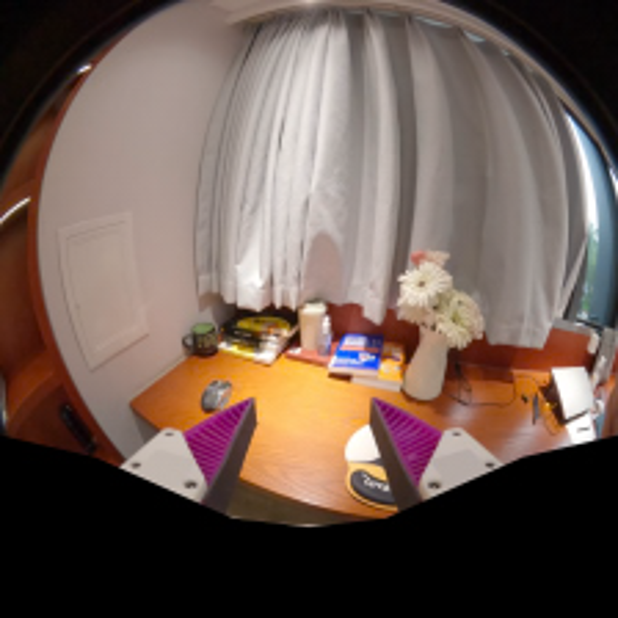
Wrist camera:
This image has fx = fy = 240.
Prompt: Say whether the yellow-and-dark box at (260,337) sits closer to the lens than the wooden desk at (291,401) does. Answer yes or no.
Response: no

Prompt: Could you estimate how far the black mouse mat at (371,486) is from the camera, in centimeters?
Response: 35.1

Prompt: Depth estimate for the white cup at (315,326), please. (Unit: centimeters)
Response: 76.8

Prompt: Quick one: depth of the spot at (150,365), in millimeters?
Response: 615

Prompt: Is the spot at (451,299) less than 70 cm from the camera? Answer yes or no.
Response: yes

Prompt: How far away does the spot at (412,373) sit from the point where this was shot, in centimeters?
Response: 61.3

